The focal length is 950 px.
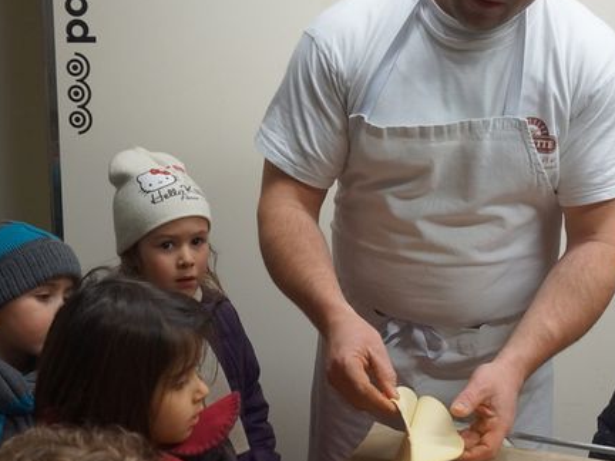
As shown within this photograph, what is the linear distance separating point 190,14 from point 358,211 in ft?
2.26

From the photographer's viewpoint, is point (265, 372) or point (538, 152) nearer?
point (538, 152)

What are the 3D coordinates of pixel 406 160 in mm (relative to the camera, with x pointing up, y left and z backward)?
(103, -147, -1421)

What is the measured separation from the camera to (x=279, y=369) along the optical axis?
2.12m

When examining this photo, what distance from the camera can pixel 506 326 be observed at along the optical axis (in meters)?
1.50

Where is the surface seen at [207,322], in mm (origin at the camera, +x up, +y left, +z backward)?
(-116, 126, -1188)

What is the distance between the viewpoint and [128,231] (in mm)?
1647

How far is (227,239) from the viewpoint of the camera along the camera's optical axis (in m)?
2.07

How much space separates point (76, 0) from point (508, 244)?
1029mm

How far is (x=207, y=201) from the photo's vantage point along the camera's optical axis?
185 centimetres

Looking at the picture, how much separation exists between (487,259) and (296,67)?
416mm

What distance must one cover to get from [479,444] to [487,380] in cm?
9

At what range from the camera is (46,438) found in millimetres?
840

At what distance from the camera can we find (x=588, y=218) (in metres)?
1.44

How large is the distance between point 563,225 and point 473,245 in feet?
0.71

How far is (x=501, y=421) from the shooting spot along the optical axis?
116cm

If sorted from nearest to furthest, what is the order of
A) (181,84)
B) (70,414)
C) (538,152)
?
(70,414) → (538,152) → (181,84)

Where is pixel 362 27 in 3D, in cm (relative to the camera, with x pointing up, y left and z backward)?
(30, -8, -146)

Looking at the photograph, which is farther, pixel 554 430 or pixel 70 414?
pixel 554 430

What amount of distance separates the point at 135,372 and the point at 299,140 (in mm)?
516

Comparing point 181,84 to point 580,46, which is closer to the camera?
point 580,46

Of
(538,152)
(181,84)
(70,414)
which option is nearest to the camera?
(70,414)

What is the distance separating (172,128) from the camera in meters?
2.01
